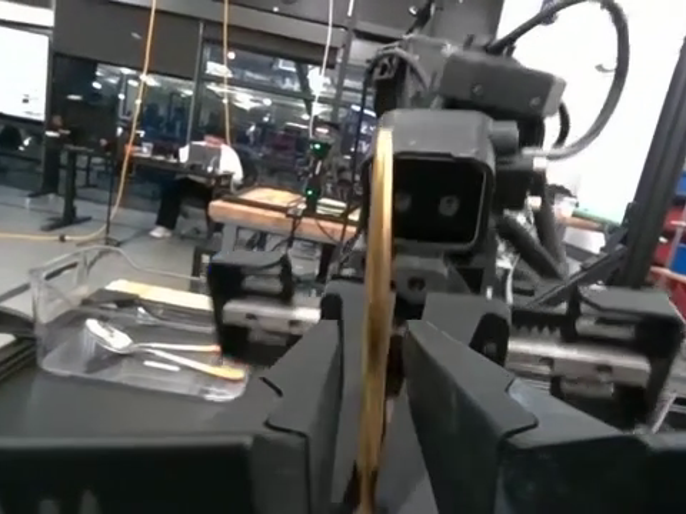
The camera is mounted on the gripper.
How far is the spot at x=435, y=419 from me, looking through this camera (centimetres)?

8.2 centimetres

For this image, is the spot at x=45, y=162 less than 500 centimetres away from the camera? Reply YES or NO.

YES

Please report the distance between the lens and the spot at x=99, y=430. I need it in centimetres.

40.8 centimetres

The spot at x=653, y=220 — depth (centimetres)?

60.2 centimetres

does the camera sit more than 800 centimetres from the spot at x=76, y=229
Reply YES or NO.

NO

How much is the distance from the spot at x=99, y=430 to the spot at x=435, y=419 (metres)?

0.423 metres

